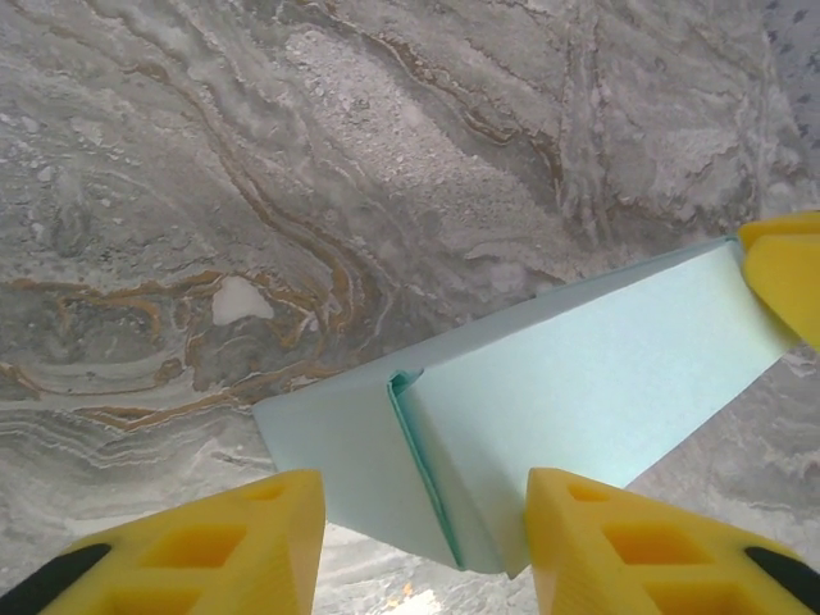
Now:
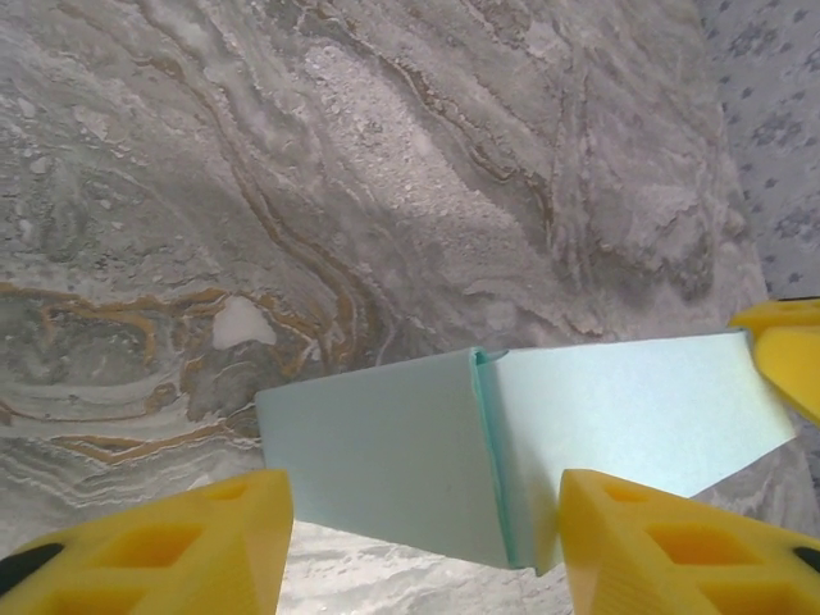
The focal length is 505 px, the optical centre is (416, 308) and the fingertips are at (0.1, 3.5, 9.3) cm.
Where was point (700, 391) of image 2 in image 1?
[675, 330]
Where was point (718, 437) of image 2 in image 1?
[704, 369]
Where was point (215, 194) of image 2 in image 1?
[206, 184]
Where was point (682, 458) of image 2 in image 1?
[661, 406]
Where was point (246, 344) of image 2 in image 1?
[245, 319]
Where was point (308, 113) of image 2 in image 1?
[292, 98]
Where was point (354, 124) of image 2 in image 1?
[340, 104]
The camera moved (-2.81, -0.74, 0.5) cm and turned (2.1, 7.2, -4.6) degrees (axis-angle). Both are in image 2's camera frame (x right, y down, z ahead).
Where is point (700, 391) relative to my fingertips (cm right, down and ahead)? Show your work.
In image 1: (675, 330)
Lens distortion: small
Corrected for the turn = (675, 330) rotated by (-2.1, -7.2, 4.6) degrees = (597, 364)
Disparity in x = 597 - 700 = -103 px
Pixels from centre = 597 - 416 = 181 px
Depth = (focal length × move right - pixels from centre × move ahead) / disparity = (505 × (-2.81) - 181 × 0.5) / (-103) = (-1419.05 - 90.5) / (-103) = -1509.55 / (-103) = 14.7 cm
Right of the camera = (x - centre x) × depth / focal length = (700 - 416) × 14.7 / 505 = 8.3 cm
Down from the camera = (y - centre y) × depth / focal length = (391 - 308) × 14.7 / 505 = 2.4 cm
From the fingertips = (right, down, depth) - fingertips = (8.3, 2.4, 14.7) - (0.1, 3.5, 9.3) = (8.2, -1.1, 5.4) cm
Would closing now pinch that exact spot? no
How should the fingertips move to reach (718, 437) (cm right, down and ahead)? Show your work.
In image 1: (704, 369)
Lens distortion: small
Corrected for the turn = (704, 369) rotated by (-2.1, -7.2, 4.6) degrees = (620, 403)
Disparity in x = 620 - 718 = -98 px
Pixels from centre = 620 - 416 = 204 px
Depth = (focal length × move right - pixels from centre × move ahead) / disparity = (505 × (-2.81) - 204 × 0.5) / (-98) = (-1419.05 - 102) / (-98) = -1521.05 / (-98) = 15.5 cm
Right of the camera = (x - centre x) × depth / focal length = (718 - 416) × 15.5 / 505 = 9.3 cm
Down from the camera = (y - centre y) × depth / focal length = (437 - 308) × 15.5 / 505 = 4.0 cm
From the fingertips = (right, down, depth) - fingertips = (9.3, 4.0, 15.5) - (0.1, 3.5, 9.3) = (9.2, 0.5, 6.2) cm
Would closing now pinch that exact spot? no
